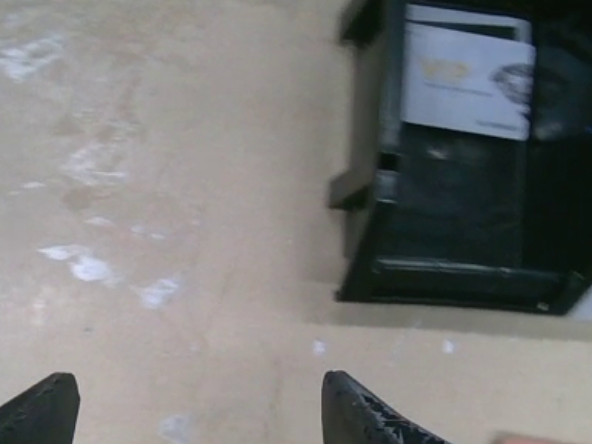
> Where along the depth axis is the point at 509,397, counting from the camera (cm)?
33.0 cm
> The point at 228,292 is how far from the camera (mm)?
304 mm
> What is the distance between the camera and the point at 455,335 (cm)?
32.8 cm
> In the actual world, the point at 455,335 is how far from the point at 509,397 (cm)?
4.5 cm
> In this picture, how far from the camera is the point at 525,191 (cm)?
34.3 cm
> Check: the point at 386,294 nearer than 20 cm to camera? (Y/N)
N
